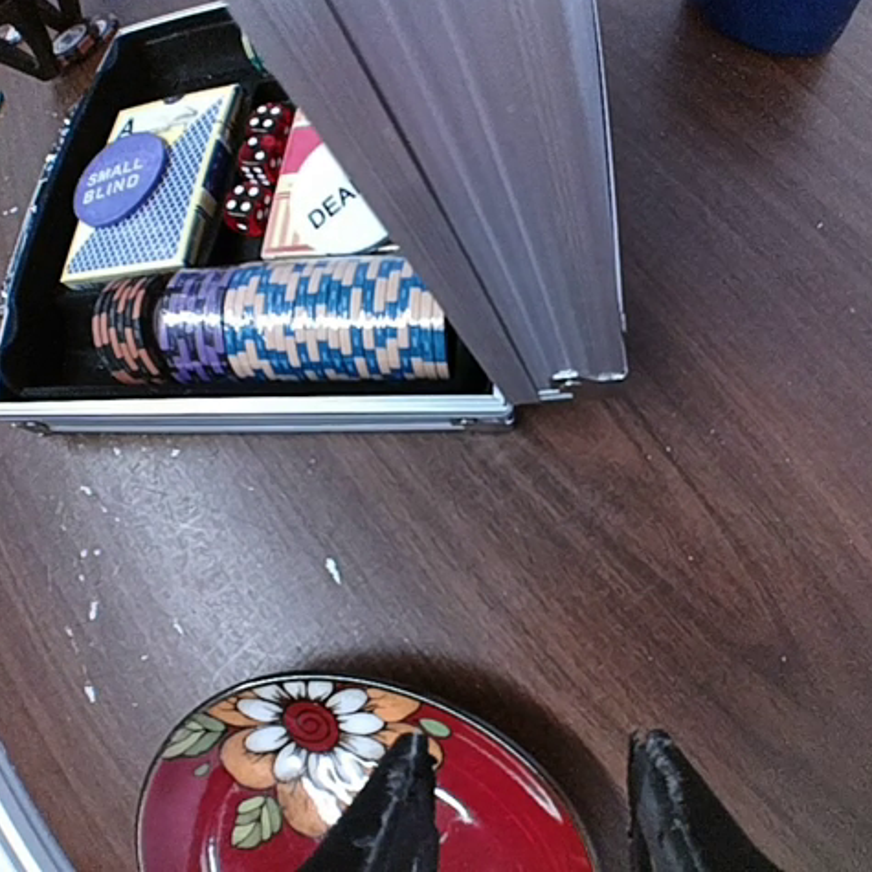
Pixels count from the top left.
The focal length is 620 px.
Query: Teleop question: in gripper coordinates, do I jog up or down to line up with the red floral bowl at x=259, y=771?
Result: down
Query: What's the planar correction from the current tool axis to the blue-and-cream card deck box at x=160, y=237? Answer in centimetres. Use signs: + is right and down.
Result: [-13.7, -7.2]
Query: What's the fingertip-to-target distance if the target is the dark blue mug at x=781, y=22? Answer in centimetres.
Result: 29.0
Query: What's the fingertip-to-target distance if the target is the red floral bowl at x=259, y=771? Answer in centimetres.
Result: 13.0
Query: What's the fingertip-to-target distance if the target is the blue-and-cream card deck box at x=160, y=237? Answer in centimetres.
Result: 21.3
